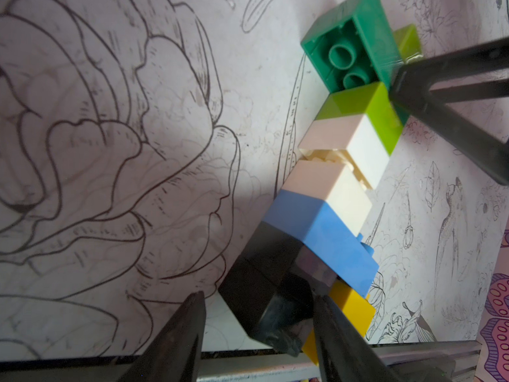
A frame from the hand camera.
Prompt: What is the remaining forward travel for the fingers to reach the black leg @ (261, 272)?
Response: 7 millimeters

